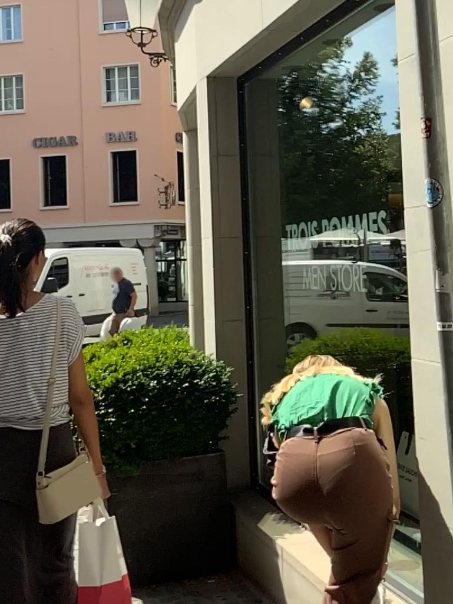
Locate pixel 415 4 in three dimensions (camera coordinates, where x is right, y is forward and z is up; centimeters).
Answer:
(47, 226, 74)

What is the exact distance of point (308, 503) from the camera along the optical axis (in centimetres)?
273

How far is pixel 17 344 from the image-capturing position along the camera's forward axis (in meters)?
3.16

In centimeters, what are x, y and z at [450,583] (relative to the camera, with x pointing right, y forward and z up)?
(64, 273, -80)

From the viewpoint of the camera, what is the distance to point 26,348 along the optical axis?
3.15 m

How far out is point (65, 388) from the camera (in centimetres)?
323

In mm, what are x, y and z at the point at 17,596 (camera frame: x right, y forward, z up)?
(-667, 3170, -937)

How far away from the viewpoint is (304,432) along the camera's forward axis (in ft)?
9.35

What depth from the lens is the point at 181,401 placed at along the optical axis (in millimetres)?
4740

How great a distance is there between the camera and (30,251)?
316 cm

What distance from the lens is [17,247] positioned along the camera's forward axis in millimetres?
3151

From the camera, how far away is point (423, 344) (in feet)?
8.65
